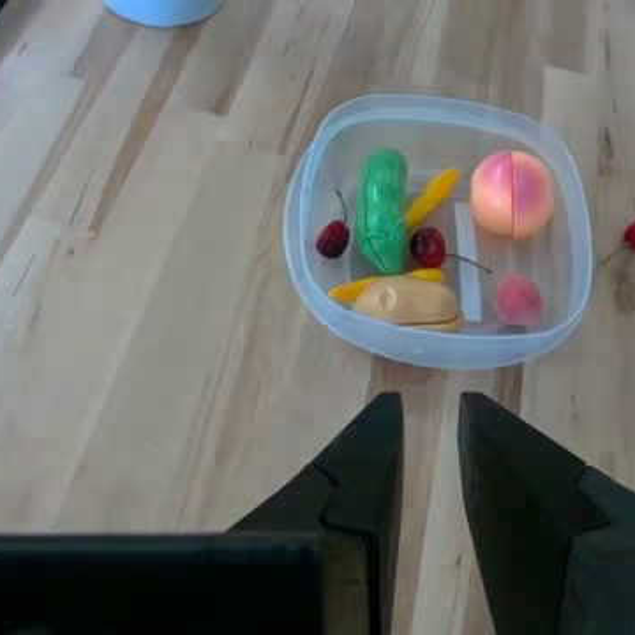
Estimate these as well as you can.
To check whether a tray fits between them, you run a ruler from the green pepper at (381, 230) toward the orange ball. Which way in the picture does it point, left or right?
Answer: right
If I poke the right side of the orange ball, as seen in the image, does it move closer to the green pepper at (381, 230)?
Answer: yes
